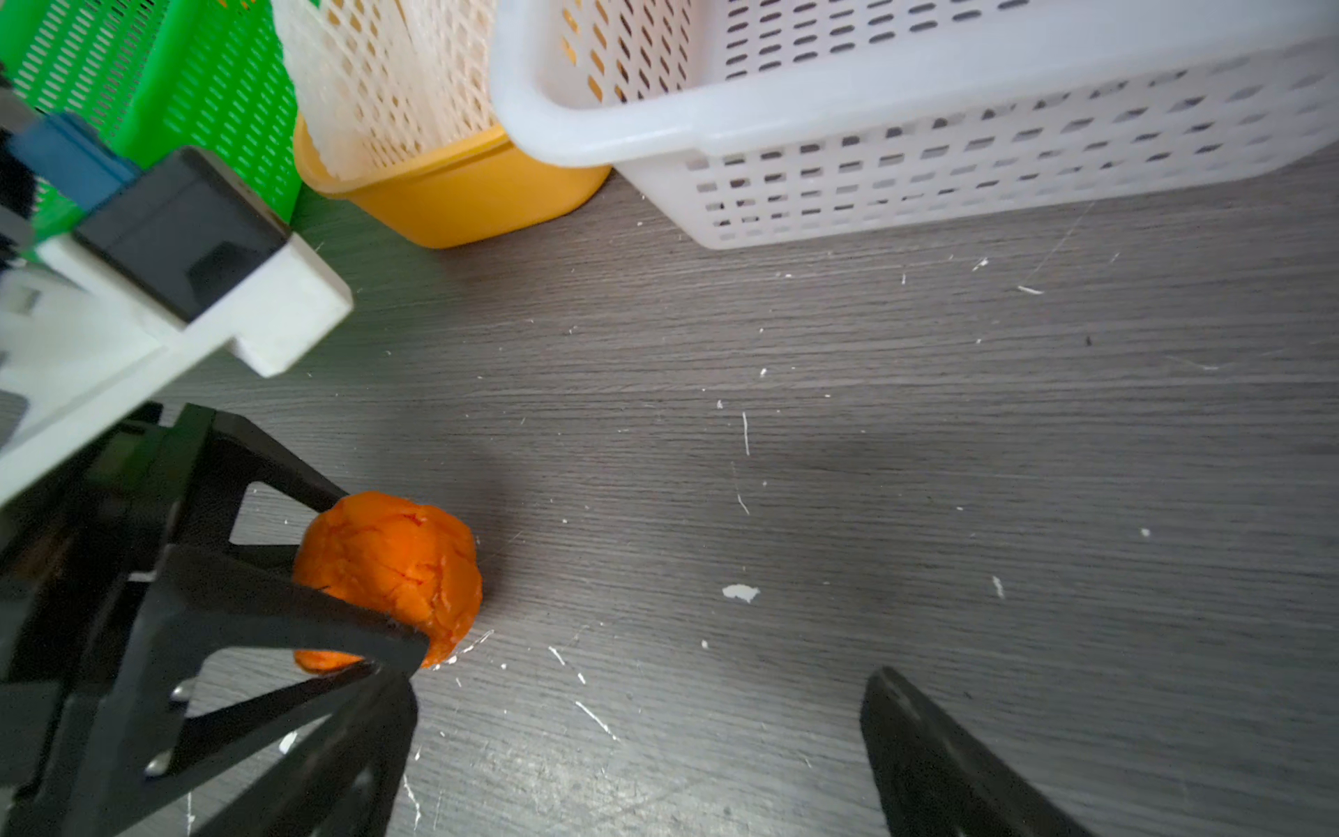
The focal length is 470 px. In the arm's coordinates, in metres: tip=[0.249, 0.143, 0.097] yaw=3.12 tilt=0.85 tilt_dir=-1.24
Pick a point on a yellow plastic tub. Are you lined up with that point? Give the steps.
Yellow plastic tub: pixel (467, 193)
Where the gripper would land if it went straight down: (731, 646)
Offset right in the picture ~ -0.102 m
Offset up in the picture ~ 0.178 m
Picture right, in the arm's axes = (cos(yaw), sin(yaw)) = (cos(3.12), sin(3.12)) = (-1.000, 0.022)
Picture up, in the arm's axes = (-sin(yaw), cos(yaw)) = (-0.022, -1.000)
Move = offset right * picture right + offset up * picture up = -0.102 * (-1.000, 0.022) + 0.178 * (-0.022, -1.000) = (0.098, -0.180) m
Goal = tip + move = (0.249, 0.143) + (0.098, -0.180) = (0.347, -0.037) m
Length of the move = sqrt(0.098**2 + (-0.180)**2) = 0.205 m
Lined up (within 0.02 m)? 0.205 >= 0.02, so no
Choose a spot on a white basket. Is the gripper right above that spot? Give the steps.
White basket: pixel (792, 120)
Where the gripper would land if it went straight down: (731, 646)
Offset right in the picture ~ 0.039 m
Offset up in the picture ~ 0.101 m
Picture right, in the arm's axes = (cos(yaw), sin(yaw)) = (cos(3.12), sin(3.12)) = (-1.000, 0.022)
Picture up, in the arm's axes = (-sin(yaw), cos(yaw)) = (-0.022, -1.000)
Move = offset right * picture right + offset up * picture up = 0.039 * (-1.000, 0.022) + 0.101 * (-0.022, -1.000) = (-0.041, -0.100) m
Goal = tip + move = (0.249, 0.143) + (-0.041, -0.100) = (0.208, 0.043) m
Length of the move = sqrt((-0.041)**2 + (-0.100)**2) = 0.108 m
Lined up (within 0.02 m)? 0.108 >= 0.02, so no
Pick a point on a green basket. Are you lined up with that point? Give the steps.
Green basket: pixel (169, 71)
Where the gripper would land if it went straight down: (731, 646)
Offset right in the picture ~ -0.248 m
Offset up in the picture ~ 0.249 m
Picture right, in the arm's axes = (cos(yaw), sin(yaw)) = (cos(3.12), sin(3.12)) = (-1.000, 0.022)
Picture up, in the arm's axes = (-sin(yaw), cos(yaw)) = (-0.022, -1.000)
Move = offset right * picture right + offset up * picture up = -0.248 * (-1.000, 0.022) + 0.249 * (-0.022, -1.000) = (0.243, -0.254) m
Goal = tip + move = (0.249, 0.143) + (0.243, -0.254) = (0.492, -0.111) m
Length of the move = sqrt(0.243**2 + (-0.254)**2) = 0.352 m
Lined up (within 0.02 m)? 0.352 >= 0.02, so no
